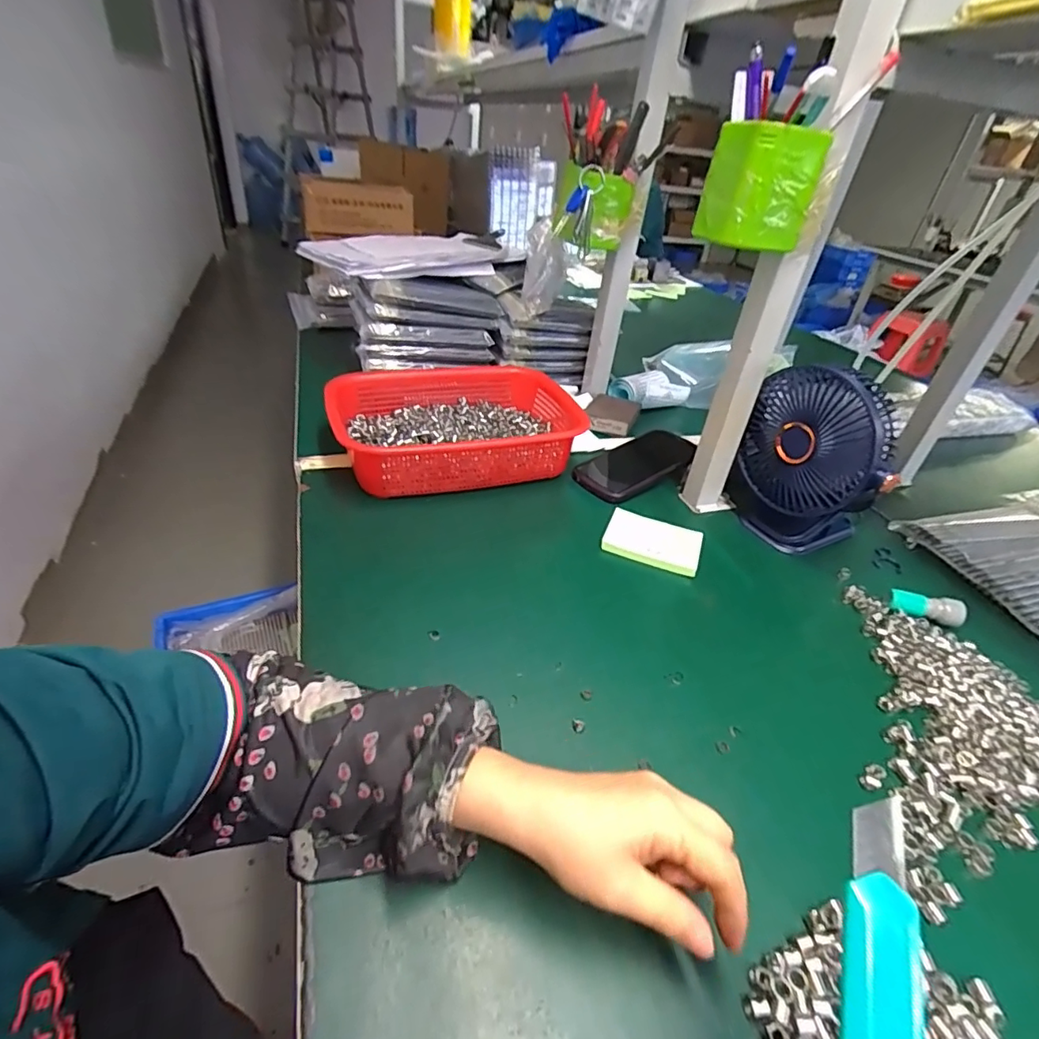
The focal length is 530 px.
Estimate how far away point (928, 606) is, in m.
0.49
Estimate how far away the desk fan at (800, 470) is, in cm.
54.8
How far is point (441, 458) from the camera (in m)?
0.62
